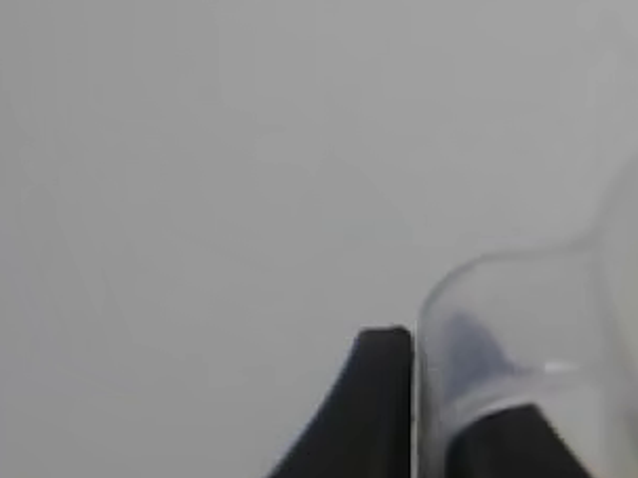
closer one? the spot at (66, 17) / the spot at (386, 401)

The spot at (386, 401)

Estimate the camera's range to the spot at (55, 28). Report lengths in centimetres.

About 46.3 centimetres

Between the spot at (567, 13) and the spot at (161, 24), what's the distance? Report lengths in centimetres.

About 17.6 centimetres

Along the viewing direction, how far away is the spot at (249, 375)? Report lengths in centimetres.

About 43.5 centimetres

